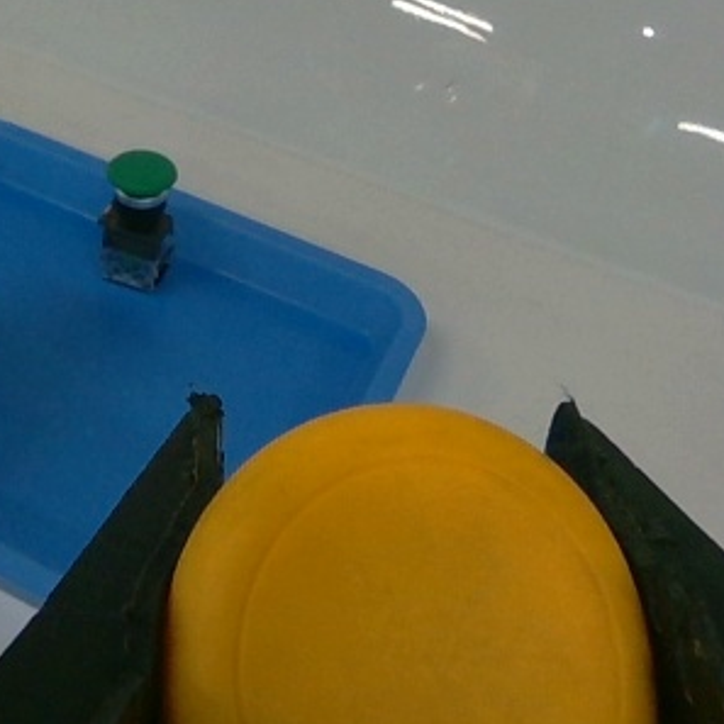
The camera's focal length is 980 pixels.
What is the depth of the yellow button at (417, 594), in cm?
7.4
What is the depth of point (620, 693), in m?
0.068
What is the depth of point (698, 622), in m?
0.070
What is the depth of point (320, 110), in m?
0.708
